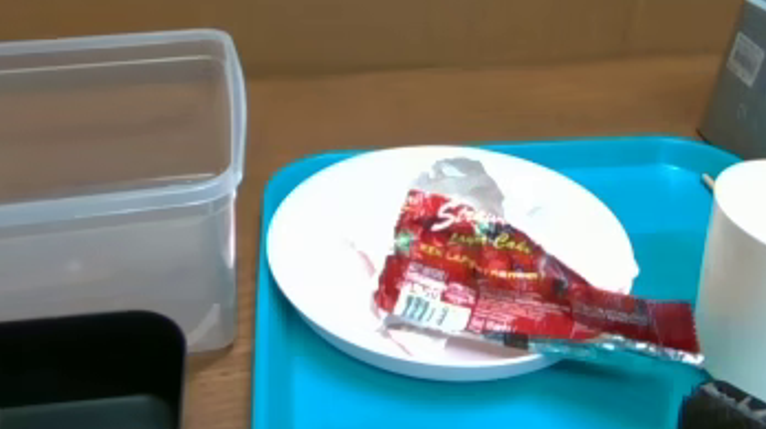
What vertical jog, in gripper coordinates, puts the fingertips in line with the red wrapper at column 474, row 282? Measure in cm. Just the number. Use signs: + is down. 11.3
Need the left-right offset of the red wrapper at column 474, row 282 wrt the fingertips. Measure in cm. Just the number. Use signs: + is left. -5.8
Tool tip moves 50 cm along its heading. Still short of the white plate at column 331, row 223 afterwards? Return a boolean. false
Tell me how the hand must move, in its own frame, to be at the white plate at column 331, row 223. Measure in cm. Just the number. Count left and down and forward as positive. (0.6, 14.0, 27.7)
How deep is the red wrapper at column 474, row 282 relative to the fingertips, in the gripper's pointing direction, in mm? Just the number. 184
